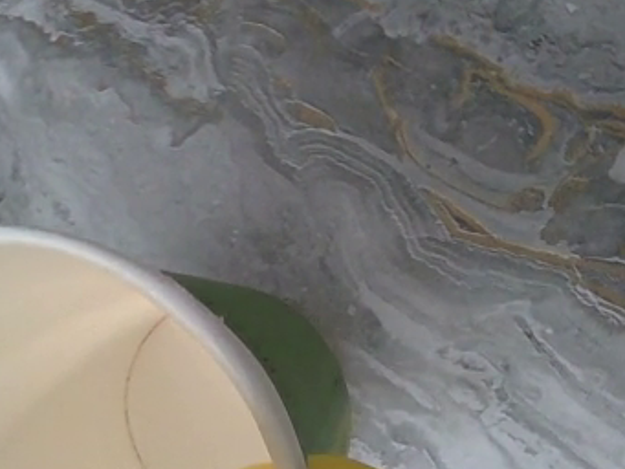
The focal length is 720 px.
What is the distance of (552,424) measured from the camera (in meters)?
0.192

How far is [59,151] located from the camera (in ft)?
0.739

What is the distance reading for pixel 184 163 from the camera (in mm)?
216

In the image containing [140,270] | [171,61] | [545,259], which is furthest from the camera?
[171,61]

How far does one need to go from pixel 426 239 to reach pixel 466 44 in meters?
0.055

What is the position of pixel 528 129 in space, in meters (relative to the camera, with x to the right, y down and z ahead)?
(0.059, -0.029, 0.196)

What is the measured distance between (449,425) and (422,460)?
12mm

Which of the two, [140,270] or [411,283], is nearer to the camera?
[140,270]

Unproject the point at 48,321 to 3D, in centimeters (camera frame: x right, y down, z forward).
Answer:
(-5.0, 1.6, 13.3)

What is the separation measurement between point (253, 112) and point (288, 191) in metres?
0.026

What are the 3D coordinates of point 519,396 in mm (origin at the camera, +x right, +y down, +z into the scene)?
(55, 43, 194)

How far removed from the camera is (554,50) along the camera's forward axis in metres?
0.195

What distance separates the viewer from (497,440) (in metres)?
0.195

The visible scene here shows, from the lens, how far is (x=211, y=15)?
216 mm

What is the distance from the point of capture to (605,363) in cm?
19.0

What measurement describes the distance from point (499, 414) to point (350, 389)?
0.041m

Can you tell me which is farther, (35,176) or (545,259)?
(35,176)

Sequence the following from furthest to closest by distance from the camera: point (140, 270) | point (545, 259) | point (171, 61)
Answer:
1. point (171, 61)
2. point (545, 259)
3. point (140, 270)

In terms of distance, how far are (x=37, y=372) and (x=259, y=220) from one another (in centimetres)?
8.6

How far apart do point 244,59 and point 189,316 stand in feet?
0.475

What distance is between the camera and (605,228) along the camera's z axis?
19.1 centimetres

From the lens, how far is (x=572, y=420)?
0.191 metres
